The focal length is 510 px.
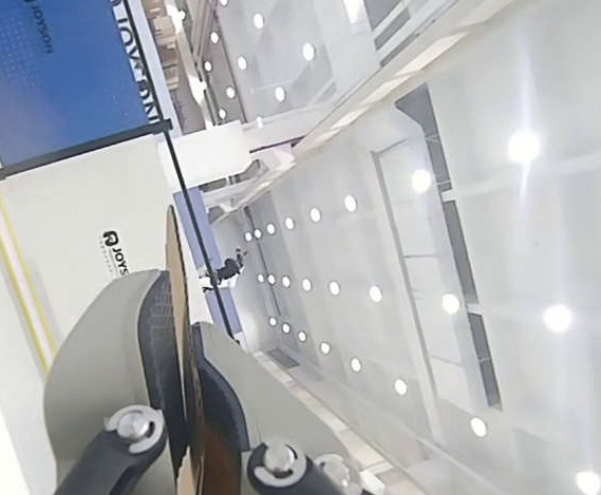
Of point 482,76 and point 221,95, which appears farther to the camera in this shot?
point 221,95

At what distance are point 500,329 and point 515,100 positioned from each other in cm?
219.4

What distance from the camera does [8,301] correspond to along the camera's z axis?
260.3 centimetres

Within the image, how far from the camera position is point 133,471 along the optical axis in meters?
0.08

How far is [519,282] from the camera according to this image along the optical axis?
5.12 meters

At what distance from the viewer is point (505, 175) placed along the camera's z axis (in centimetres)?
506.0

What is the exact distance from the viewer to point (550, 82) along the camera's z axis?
459.0 centimetres

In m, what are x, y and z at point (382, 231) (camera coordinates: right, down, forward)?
(0.998, -0.181, 6.509)

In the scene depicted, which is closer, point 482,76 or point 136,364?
point 136,364

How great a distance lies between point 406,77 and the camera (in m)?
5.48

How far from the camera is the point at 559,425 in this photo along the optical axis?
16.342 ft

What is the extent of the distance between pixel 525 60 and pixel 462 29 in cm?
59.6

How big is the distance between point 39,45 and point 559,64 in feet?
12.82

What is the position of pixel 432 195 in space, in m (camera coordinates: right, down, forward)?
(1.414, -0.544, 5.857)

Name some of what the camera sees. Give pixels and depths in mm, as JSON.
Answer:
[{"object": "cardboard", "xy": [183, 349], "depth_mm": 119}]

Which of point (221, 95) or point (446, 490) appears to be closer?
point (446, 490)

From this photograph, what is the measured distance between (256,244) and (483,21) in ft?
14.61

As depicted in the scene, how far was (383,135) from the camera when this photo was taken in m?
6.23
